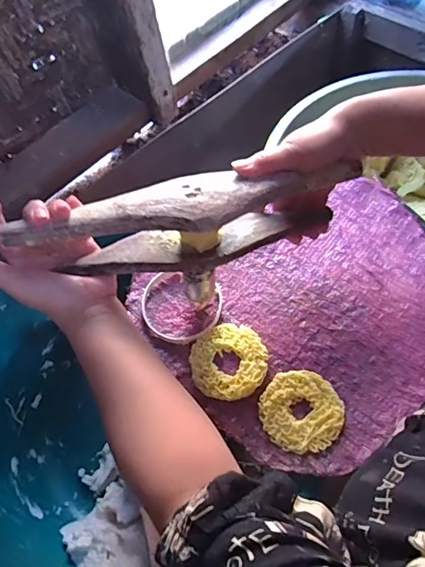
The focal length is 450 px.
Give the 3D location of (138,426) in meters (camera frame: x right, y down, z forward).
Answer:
(-0.054, 0.104, 0.329)

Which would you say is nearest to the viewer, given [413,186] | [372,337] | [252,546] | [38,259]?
[252,546]

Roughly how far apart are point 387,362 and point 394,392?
0.031m

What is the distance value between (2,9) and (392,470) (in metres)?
0.662

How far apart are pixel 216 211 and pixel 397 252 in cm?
23.8

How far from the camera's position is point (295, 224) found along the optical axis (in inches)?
17.54

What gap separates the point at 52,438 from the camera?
0.613 m

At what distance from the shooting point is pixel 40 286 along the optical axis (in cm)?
37.9

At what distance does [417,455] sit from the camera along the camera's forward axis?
0.318 m

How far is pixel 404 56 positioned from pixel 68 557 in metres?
0.870

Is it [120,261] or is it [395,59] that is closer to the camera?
[120,261]

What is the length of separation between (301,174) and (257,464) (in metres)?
0.268

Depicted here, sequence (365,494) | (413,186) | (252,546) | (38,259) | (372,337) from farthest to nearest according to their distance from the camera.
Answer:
1. (413,186)
2. (372,337)
3. (38,259)
4. (365,494)
5. (252,546)

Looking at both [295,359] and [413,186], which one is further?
[413,186]

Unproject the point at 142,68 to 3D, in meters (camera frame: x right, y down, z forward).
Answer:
(-0.099, -0.306, 0.643)

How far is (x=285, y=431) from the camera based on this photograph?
1.396 ft

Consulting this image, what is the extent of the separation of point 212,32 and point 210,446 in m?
0.684

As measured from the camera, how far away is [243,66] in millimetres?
937

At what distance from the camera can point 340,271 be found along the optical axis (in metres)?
0.505

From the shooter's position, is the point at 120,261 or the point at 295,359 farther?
the point at 295,359

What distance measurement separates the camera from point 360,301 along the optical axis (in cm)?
48.5

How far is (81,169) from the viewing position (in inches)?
27.45

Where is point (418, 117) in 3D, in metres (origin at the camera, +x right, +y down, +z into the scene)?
(0.174, -0.140, 0.383)
